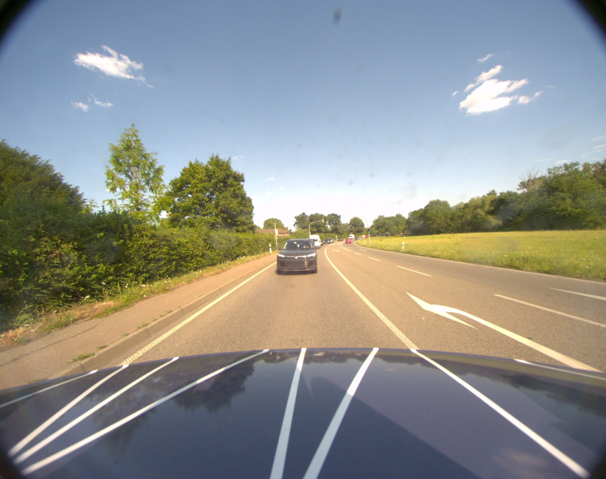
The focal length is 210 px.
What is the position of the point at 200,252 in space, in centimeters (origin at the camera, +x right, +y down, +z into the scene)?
(-520, 52, 1069)

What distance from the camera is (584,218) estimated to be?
129 feet

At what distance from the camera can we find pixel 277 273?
964cm

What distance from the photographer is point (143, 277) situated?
22.7ft

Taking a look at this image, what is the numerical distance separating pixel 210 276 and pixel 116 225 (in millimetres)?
3919

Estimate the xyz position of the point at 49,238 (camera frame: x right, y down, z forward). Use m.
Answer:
(-5.40, -0.07, 4.52)

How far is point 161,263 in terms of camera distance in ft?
25.0

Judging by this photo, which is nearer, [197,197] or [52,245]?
[52,245]

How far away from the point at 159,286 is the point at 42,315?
8.95 feet

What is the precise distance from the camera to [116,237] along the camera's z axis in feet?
19.6

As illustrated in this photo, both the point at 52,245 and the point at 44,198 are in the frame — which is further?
the point at 44,198

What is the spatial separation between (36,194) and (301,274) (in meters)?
13.8

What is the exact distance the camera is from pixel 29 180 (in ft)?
35.2

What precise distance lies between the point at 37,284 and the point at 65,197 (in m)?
11.1

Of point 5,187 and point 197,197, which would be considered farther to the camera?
point 197,197

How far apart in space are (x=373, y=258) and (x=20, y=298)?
1699 cm

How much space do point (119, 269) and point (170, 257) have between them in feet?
5.36

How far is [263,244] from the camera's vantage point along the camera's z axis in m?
23.2

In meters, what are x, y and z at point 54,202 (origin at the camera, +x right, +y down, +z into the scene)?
(-12.35, -1.96, 10.54)

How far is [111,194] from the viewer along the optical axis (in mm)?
12073

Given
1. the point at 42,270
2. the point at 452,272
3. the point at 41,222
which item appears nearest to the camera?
the point at 42,270

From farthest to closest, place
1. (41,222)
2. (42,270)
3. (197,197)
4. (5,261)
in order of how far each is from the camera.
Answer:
1. (197,197)
2. (41,222)
3. (42,270)
4. (5,261)

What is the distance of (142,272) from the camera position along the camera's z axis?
677 centimetres
